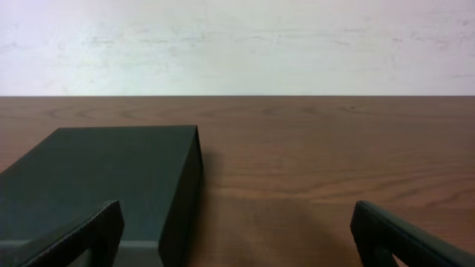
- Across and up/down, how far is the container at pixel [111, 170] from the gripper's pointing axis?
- Left 13.4 cm; down 7.3 cm.
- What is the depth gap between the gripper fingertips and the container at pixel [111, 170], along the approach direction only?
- 14.4 cm.
